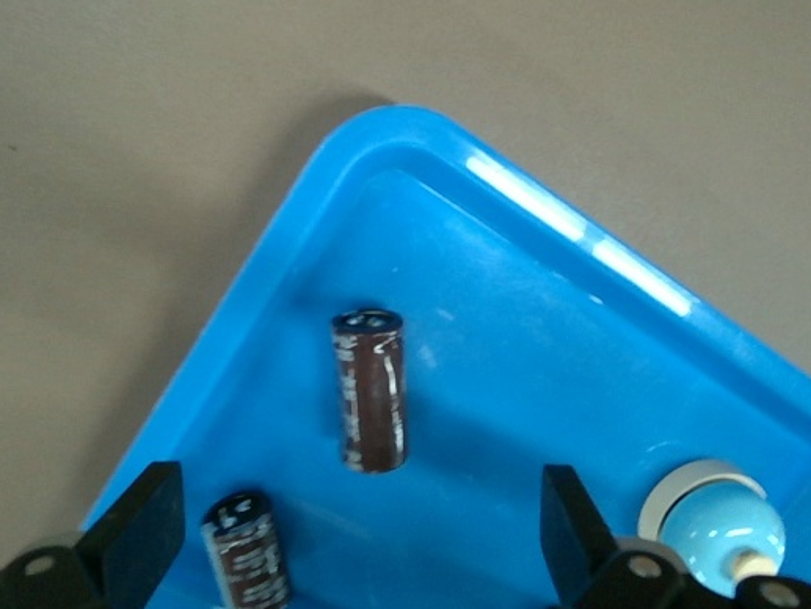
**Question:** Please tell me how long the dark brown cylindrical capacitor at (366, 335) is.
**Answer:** Somewhere around 6.5 centimetres.

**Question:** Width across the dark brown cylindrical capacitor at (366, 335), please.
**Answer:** Around 2.5 centimetres, I'd say.

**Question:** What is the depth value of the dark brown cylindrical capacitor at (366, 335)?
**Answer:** It's 23.2 centimetres away.

